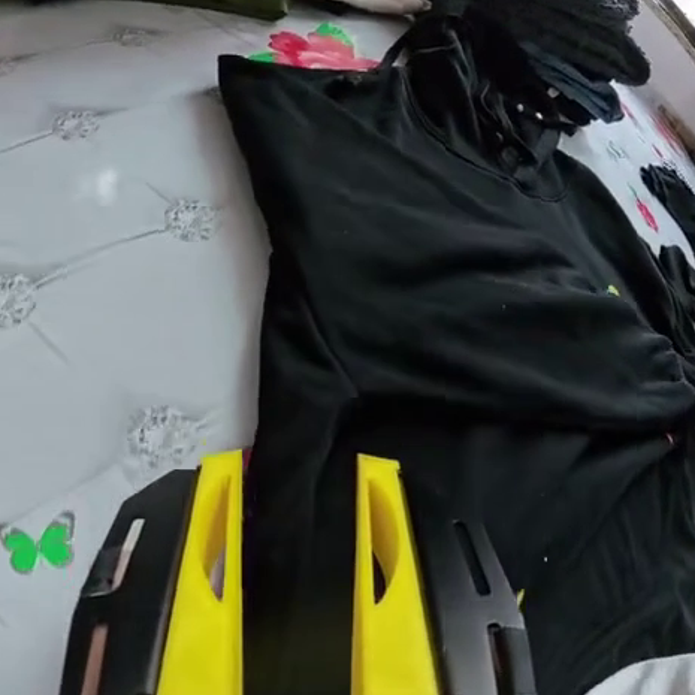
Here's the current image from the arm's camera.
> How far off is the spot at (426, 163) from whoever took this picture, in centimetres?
It's 40.2 centimetres away.
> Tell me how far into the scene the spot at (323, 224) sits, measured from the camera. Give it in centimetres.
Looks like 29.1 centimetres.
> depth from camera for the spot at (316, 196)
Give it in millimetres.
I'd say 298 millimetres.
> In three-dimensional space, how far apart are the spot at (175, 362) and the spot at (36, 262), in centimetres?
My estimate is 12.1 centimetres.
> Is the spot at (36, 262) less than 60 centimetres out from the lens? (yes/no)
yes
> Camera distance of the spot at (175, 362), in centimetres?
Estimated at 24.8 centimetres.
